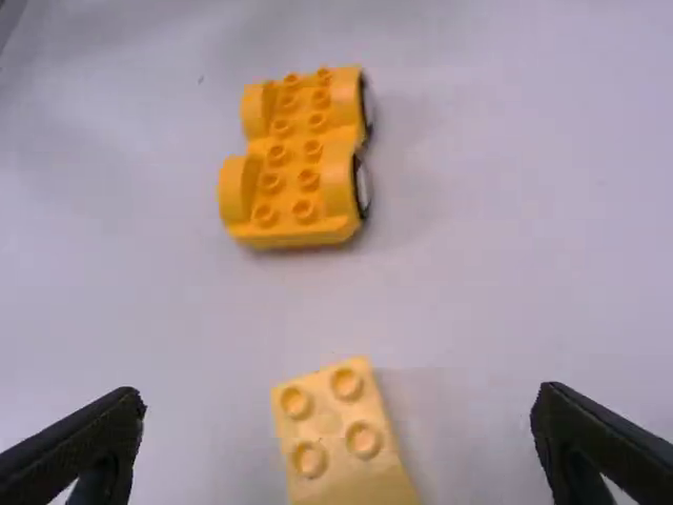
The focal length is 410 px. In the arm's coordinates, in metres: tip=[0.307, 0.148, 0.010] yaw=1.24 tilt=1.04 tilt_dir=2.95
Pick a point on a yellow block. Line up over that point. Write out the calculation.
Yellow block: at (332, 425)
Spot straight below the gripper: (365, 431)
Error right in the picture ≈ -0.009 m
Error up in the picture ≈ 0.002 m
Picture right, in the arm's axes = (cos(yaw), sin(yaw)) = (cos(1.24), sin(1.24)) = (0.325, 0.946)
Picture up, in the arm's axes = (-sin(yaw), cos(yaw)) = (-0.946, 0.325)
Move = error right × picture right + error up × picture up = -0.009 × (0.325, 0.946) + 0.002 × (-0.946, 0.325) = (-0.005, -0.008) m
Goal = tip + move = (0.307, 0.148) + (-0.005, -0.008) = (0.302, 0.140) m
Length of the move = √((-0.005)² + (-0.008)²) = 0.009 m
Lined up already (within 0.02 m)? 0.009 < 0.02, so yes
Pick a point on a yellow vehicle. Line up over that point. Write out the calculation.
Yellow vehicle: at (298, 192)
Spot straight below the gripper: (365, 431)
Error right in the picture ≈ -0.022 m
Error up in the picture ≈ 0.092 m
Picture right, in the arm's axes = (cos(yaw), sin(yaw)) = (cos(1.24), sin(1.24)) = (0.325, 0.946)
Picture up, in the arm's axes = (-sin(yaw), cos(yaw)) = (-0.946, 0.325)
Move = error right × picture right + error up × picture up = -0.022 × (0.325, 0.946) + 0.092 × (-0.946, 0.325) = (-0.094, 0.009) m
Goal = tip + move = (0.307, 0.148) + (-0.094, 0.009) = (0.213, 0.157) m
Length of the move = √((-0.094)² + 0.009²) = 0.094 m
Lined up already (within 0.02 m)? 0.094 ≥ 0.02, so no
